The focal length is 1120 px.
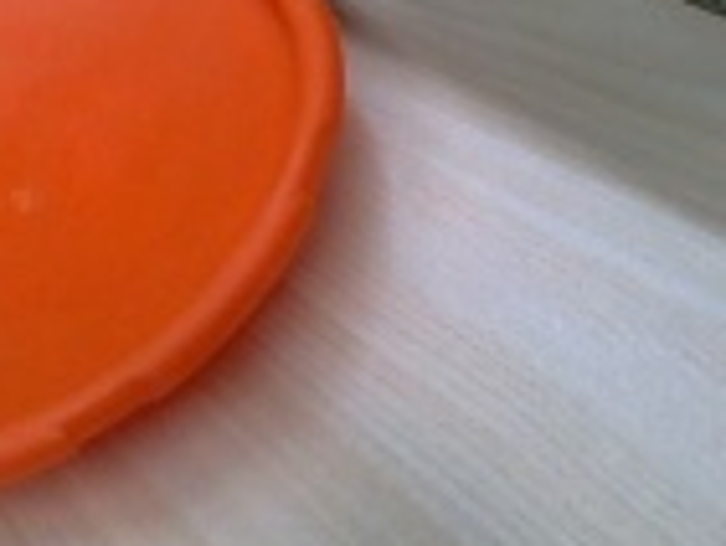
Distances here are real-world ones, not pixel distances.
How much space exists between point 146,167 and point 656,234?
10.2 centimetres

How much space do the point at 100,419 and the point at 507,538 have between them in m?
0.067

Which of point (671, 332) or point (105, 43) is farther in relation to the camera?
point (105, 43)

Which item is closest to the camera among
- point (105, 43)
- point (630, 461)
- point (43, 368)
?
point (630, 461)

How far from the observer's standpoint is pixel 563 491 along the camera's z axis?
18.1 cm

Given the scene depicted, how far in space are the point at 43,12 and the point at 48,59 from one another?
0.045 feet

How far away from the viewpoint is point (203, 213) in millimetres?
218

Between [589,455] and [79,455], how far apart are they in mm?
90

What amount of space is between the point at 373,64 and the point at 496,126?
0.034 meters

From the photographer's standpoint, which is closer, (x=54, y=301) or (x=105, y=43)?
(x=54, y=301)

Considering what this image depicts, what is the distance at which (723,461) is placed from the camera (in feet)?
0.586

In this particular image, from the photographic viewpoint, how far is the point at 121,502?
19.8 cm

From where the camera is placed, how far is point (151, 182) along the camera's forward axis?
0.228 m

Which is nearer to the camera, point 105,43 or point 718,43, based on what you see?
point 718,43

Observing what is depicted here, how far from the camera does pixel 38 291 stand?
8.69 inches

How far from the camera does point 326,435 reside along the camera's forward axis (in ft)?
0.643

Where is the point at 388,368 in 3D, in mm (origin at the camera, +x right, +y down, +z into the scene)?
(4, 16, 200)

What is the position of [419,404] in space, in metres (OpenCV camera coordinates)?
(0.009, 0.022, 0.195)

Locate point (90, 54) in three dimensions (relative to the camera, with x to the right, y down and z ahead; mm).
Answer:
(-63, -50, 249)

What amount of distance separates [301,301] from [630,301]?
5.9 centimetres

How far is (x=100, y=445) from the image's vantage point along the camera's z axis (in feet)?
0.672

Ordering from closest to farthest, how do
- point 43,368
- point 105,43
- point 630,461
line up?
point 630,461 < point 43,368 < point 105,43

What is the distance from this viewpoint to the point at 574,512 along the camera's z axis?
17.9 cm
